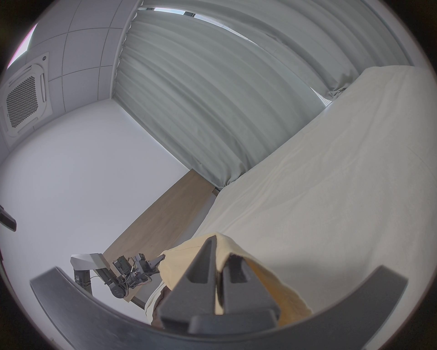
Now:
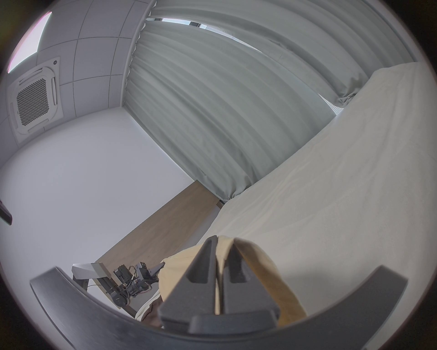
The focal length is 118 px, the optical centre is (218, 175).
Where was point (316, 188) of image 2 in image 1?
[307, 171]
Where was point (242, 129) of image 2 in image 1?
[237, 118]
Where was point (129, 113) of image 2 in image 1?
[120, 104]
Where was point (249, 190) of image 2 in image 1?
[244, 177]
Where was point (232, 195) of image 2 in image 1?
[227, 182]
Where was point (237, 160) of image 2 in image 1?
[232, 148]
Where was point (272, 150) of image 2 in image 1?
[265, 138]
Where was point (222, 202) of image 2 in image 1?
[218, 189]
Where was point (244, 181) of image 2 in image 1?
[239, 168]
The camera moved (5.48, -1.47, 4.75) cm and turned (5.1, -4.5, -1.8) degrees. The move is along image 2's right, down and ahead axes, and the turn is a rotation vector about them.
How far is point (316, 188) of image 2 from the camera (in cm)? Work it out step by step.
In image 1: (307, 171)
Lens distortion: too large to triangulate
Depth by eye: about 33.9 cm
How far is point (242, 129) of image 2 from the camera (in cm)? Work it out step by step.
In image 1: (237, 118)
Lens distortion: small
Corrected for the turn = (237, 118) rotated by (-5.1, 4.5, 1.8) degrees = (247, 130)
Disparity in x = 247 - 242 = 5 px, too small to triangulate
Depth by eye: about 96.6 cm
